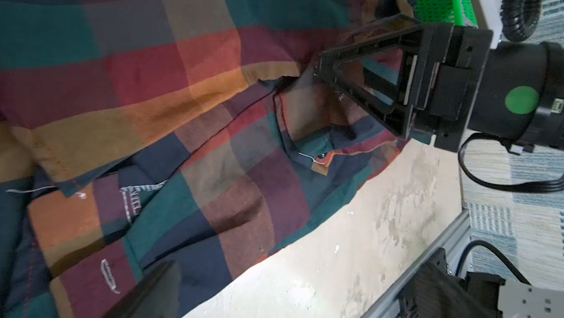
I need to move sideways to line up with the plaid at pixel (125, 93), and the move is 12 cm to the left.
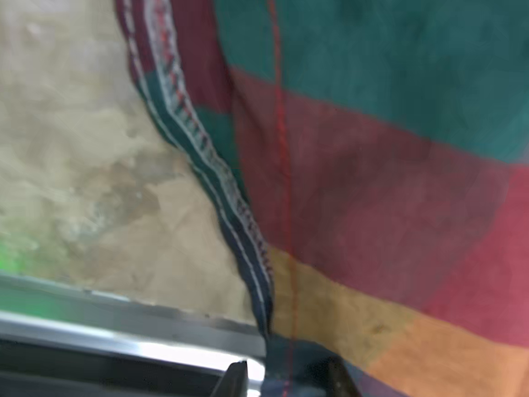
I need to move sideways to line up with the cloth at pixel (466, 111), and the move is 3 cm to the right.
